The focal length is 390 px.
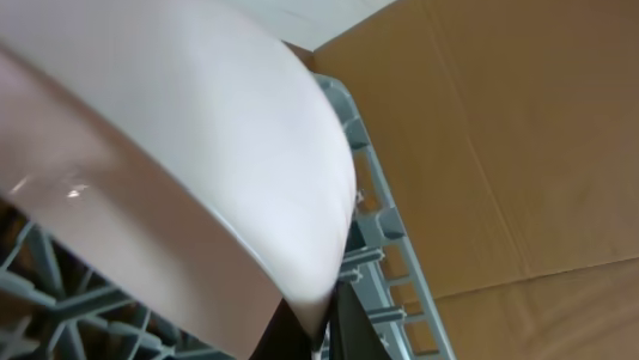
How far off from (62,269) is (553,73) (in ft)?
1.700

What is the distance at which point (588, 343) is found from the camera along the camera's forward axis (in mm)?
473

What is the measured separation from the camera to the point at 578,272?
470 millimetres

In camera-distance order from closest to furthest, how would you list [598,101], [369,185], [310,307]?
[310,307] → [369,185] → [598,101]

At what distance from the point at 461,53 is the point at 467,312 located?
0.348m

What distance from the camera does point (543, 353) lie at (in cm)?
49.6

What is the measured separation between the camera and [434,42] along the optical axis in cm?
52.3

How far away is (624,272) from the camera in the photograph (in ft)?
1.475

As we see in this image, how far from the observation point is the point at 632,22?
424 mm

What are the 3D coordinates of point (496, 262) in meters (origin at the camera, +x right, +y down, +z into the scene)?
(0.230, 0.108, 0.512)

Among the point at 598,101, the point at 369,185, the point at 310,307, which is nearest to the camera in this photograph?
the point at 310,307

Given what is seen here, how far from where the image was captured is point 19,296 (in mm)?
173

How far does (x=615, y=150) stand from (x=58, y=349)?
1.769ft

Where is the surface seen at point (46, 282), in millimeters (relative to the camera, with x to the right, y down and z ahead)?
(-132, 50, 184)

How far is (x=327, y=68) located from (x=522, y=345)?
46.9cm

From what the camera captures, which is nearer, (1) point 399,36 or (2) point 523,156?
(2) point 523,156

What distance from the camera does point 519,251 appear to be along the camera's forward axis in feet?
1.634

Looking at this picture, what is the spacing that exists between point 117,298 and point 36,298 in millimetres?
37

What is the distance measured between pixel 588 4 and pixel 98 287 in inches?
21.56

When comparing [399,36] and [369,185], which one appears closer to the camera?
[369,185]

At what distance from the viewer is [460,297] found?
538 millimetres

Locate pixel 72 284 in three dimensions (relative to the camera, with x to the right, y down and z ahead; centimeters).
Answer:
(-12.6, 5.3, 19.4)
